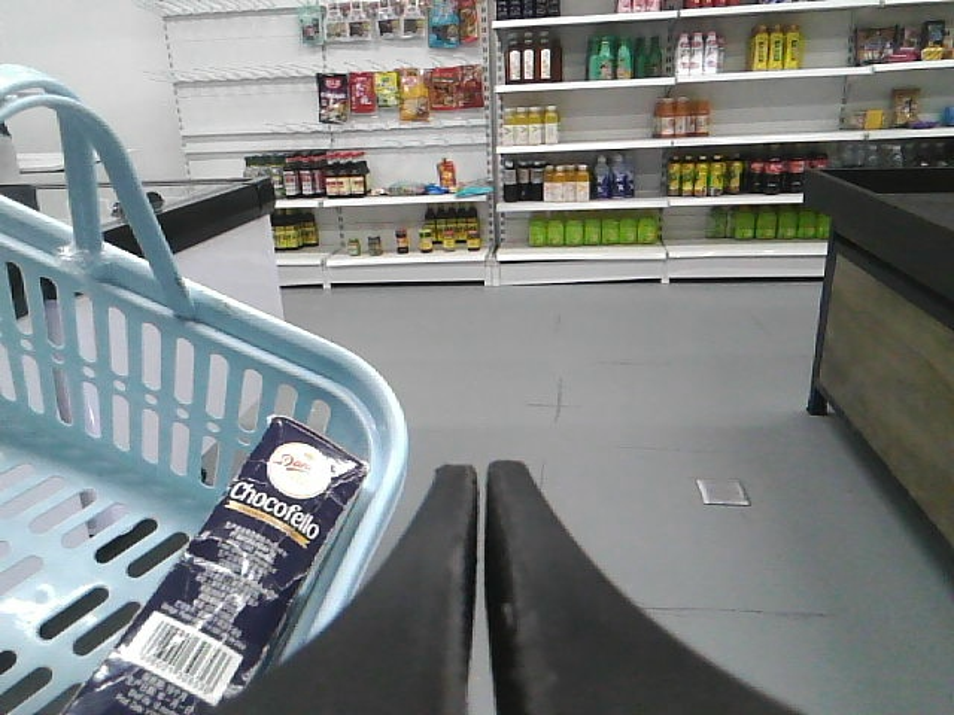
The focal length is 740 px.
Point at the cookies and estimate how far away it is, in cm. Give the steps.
Position in the image: (225, 589)
Edge pixels: (177, 562), (282, 636)
Size in pixels = √((282 - 177)² + (636 - 562)²) = 128 px
Actual size ≈ 4.1 cm
Distance from the camera = focal length · actual size / size in pixels = 740 · 4.1 / 128 = 23.7 cm
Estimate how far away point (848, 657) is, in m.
1.35
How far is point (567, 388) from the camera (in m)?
2.57
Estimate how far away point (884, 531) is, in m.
1.70
